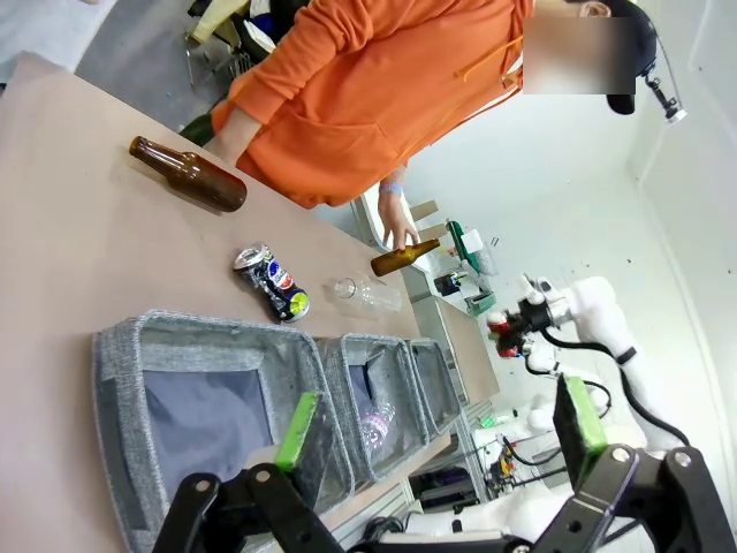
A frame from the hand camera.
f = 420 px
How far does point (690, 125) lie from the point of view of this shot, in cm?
245.7
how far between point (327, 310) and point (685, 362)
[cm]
377.2
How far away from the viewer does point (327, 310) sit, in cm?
80.0
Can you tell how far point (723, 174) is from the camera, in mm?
2279
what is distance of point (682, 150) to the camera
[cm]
268.7
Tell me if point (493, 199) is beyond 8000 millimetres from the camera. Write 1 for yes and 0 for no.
0
